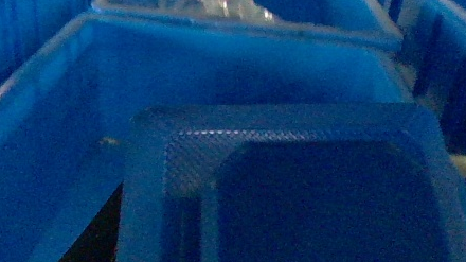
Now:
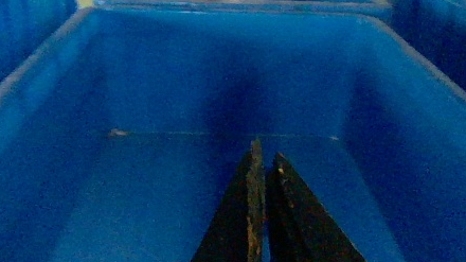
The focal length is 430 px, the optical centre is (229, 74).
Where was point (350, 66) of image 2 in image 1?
[350, 99]
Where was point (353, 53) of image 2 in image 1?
[354, 87]
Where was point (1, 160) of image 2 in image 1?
out of view
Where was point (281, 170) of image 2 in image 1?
on the gripper
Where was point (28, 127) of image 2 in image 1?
out of view
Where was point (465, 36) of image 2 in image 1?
out of view
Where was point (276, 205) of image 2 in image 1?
on the gripper
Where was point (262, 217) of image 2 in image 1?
on the gripper
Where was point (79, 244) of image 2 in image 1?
out of view
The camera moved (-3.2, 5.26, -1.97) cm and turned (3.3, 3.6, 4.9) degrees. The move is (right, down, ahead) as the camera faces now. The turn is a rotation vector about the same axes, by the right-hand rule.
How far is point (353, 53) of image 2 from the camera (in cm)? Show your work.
In image 1: (354, 87)
Lens distortion: small
Corrected for the turn = (354, 87) rotated by (-3.3, -3.6, -4.9) degrees = (327, 102)
Parallax in y = 102 - 53 = 49 px
Pixels from centre = 102 - 74 = 28 px
Depth = (focal length × move down - pixels from centre × move ahead) / parallax = (430 × 5.26 - 28 × (-1.97)) / 49 = (2261.8 - (-55.16)) / 49 = 2316.96 / 49 = 47.3 cm
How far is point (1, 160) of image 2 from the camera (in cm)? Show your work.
In image 1: out of view, so can't triangulate
Depth by eye ≈ 25.8 cm
